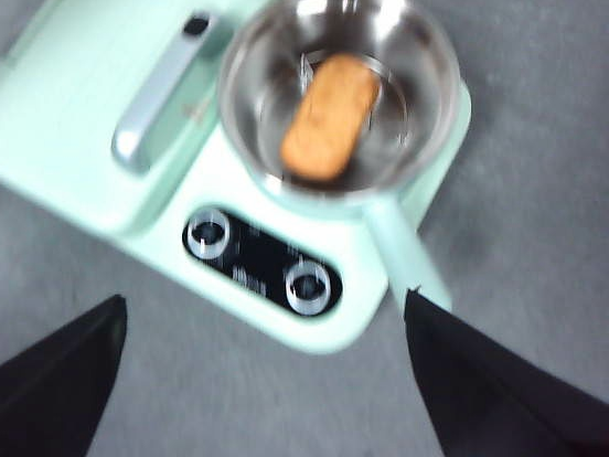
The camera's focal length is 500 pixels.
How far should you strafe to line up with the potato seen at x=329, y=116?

0.041 m right

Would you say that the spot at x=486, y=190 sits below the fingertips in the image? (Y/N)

N

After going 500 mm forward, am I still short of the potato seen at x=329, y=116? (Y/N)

N

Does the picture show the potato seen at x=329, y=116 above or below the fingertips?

above

